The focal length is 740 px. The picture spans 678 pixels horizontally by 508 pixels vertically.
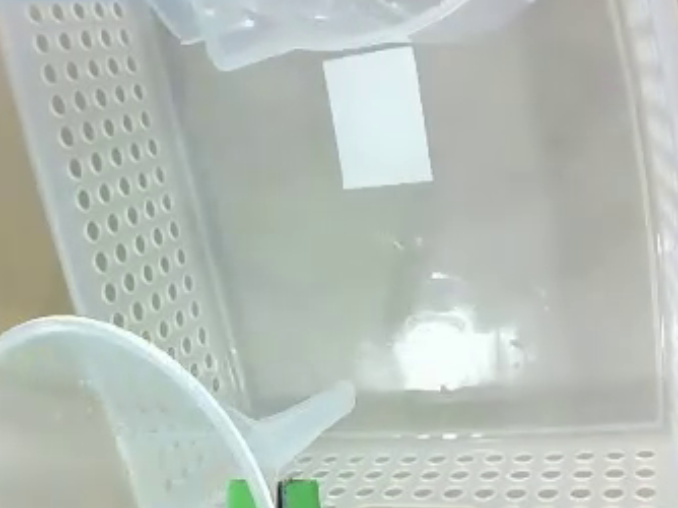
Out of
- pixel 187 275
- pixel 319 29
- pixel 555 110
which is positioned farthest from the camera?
pixel 187 275

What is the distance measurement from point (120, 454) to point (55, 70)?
0.151 meters

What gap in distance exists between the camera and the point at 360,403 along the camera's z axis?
1.050 feet

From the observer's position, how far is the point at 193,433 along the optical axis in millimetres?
174

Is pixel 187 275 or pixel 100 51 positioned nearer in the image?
pixel 100 51

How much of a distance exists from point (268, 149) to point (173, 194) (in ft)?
0.147

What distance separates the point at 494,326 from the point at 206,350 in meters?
0.124

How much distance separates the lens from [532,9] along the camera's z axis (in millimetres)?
257

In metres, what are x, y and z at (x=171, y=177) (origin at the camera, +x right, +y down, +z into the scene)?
(-0.071, -0.033, 0.308)

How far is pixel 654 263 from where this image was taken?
0.864 feet

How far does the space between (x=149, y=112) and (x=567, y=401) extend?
21.0 centimetres

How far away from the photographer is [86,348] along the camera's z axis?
0.149 meters

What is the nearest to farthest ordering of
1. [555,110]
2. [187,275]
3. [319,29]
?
[555,110] < [319,29] < [187,275]

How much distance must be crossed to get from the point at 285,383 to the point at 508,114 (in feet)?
0.505

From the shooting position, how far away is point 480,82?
271mm

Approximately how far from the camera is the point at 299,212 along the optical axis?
1.010 ft

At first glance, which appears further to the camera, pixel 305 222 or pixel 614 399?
pixel 305 222

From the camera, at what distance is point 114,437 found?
177mm

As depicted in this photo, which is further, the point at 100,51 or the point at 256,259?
the point at 256,259

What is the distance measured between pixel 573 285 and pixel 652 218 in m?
0.041

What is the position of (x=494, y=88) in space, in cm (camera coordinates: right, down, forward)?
(5.9, -6.3, 26.9)

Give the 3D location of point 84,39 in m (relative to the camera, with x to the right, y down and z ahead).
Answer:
(-0.098, -0.087, 0.270)

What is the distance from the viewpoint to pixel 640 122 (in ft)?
0.833
